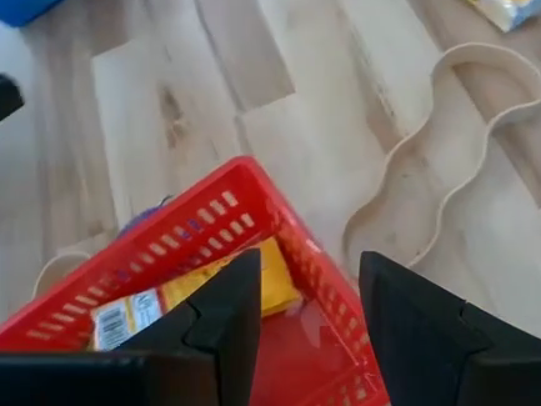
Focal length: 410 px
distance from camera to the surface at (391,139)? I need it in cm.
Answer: 23
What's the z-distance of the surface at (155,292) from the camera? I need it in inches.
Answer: 7
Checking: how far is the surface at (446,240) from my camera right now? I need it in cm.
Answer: 20
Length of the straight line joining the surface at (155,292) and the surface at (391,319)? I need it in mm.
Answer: 134
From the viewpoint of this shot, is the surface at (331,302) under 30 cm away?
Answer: yes
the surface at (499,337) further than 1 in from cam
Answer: yes
